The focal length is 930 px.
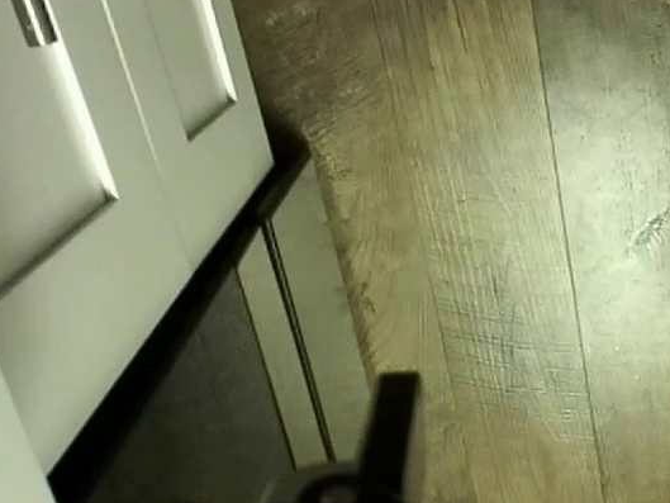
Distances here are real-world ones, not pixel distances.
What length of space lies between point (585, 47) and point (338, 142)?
25.7cm

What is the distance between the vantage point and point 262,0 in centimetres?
90.5

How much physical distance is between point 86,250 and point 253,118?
0.37 m

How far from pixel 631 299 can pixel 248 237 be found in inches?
18.52

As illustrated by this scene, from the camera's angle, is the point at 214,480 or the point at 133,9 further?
the point at 133,9

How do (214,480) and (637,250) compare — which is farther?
(637,250)

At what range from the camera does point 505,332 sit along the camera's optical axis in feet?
3.23

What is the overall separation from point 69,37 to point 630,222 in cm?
62.5

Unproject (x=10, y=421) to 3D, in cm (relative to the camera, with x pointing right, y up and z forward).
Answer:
(-9.7, -5.3, 30.3)

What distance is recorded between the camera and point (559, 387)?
1000 mm

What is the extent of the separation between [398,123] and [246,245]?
1.023 ft

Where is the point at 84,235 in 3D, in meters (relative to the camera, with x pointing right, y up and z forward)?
(-0.111, 0.006, 0.452)

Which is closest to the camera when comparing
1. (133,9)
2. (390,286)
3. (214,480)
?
(214,480)

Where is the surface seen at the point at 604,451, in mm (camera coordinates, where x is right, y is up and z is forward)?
(308, -230, 1022)

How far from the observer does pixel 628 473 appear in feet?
3.37

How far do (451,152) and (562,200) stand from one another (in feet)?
0.41

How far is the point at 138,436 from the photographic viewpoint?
1.407 feet

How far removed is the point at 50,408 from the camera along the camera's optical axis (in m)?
0.39

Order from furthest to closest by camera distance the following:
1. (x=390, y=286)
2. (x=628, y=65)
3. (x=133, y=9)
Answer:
(x=390, y=286) > (x=628, y=65) > (x=133, y=9)

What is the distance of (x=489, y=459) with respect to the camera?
1.04 metres

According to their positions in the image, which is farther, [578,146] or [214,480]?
[578,146]

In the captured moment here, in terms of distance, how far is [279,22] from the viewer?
910 millimetres

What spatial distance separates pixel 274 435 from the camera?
2.096ft
